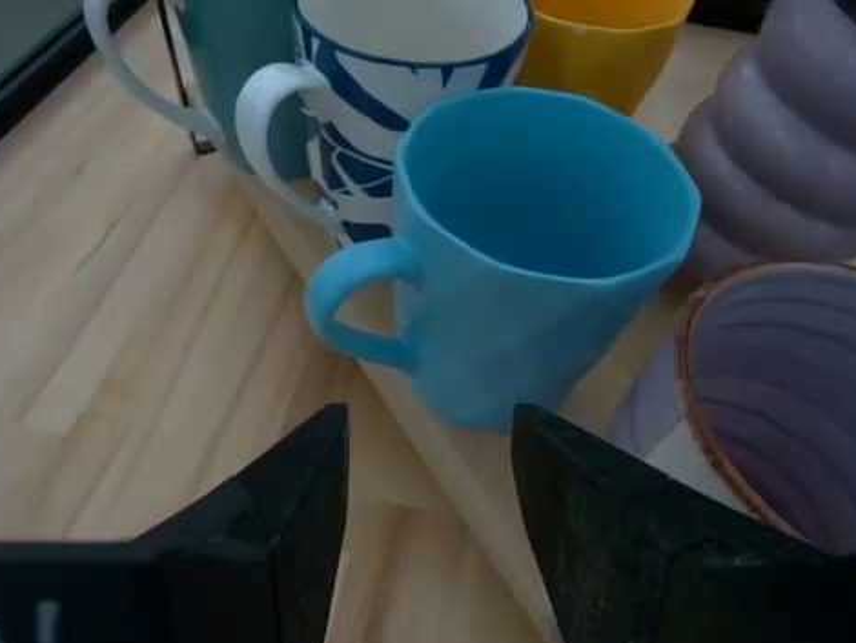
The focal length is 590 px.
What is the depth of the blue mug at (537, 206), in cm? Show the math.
True size: about 11.5 cm
Opposite edges: (417, 392), (603, 106)
Apparent size = sqrt((603 - 417)^2 + (392 - 106)^2) = 341 px
Depth = focal length * true size / apparent size = 590 * 11.5 / 341 = 19.9 cm
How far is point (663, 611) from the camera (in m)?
0.06
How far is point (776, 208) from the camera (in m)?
0.21
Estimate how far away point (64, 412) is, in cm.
26.6
